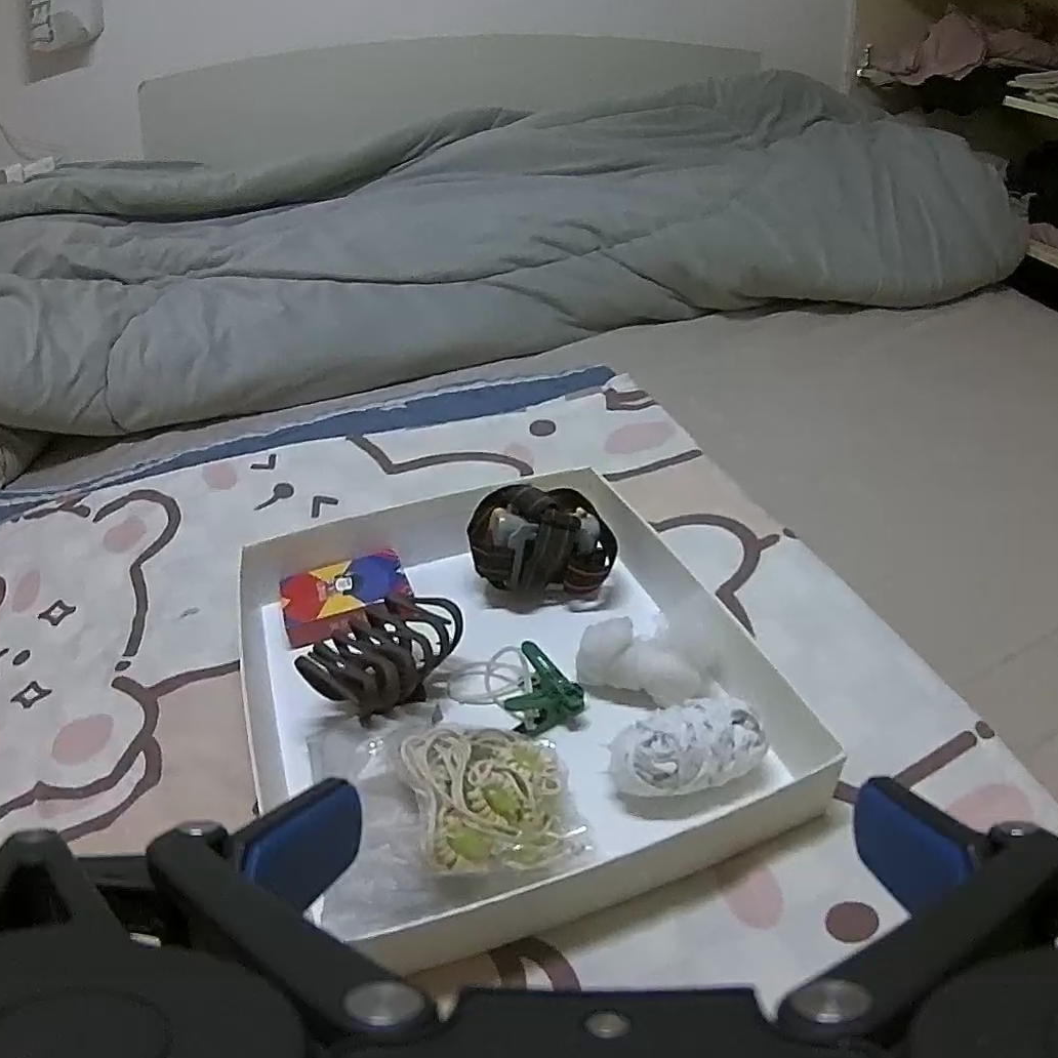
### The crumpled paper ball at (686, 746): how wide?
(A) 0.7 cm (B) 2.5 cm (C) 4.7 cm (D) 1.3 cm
C

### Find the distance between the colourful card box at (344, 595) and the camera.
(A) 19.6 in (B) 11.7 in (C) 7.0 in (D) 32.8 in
A

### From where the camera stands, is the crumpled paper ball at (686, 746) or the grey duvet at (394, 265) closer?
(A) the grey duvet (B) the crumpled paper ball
B

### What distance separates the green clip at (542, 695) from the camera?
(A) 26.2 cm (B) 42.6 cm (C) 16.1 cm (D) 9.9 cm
B

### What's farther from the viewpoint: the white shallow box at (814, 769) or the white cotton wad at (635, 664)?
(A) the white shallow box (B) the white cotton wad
B

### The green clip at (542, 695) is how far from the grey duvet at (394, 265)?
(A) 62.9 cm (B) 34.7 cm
A

